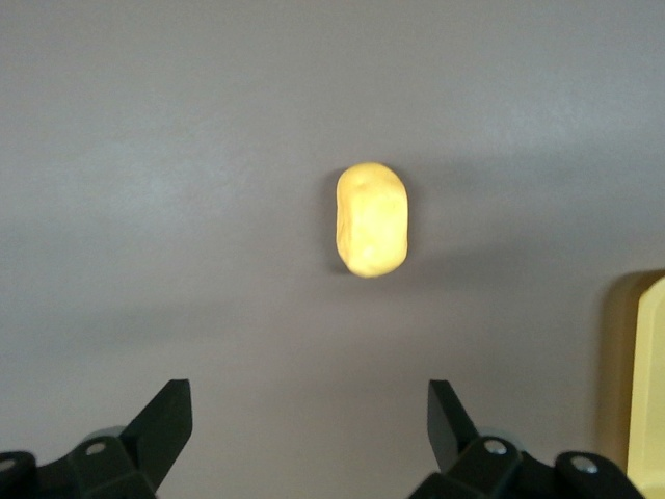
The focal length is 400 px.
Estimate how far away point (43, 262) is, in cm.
36.7
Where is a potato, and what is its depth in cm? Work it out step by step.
Pixel: (372, 205)
Opposite edges: (372, 163), (372, 277)
Size in the image = 277 − 163 = 114 px
True size ≈ 9.2 cm
Depth = focal length × true size ÷ size in the image = 400 × 9.2 ÷ 114 = 32.3 cm
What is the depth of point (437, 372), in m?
0.391
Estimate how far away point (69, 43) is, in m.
0.334
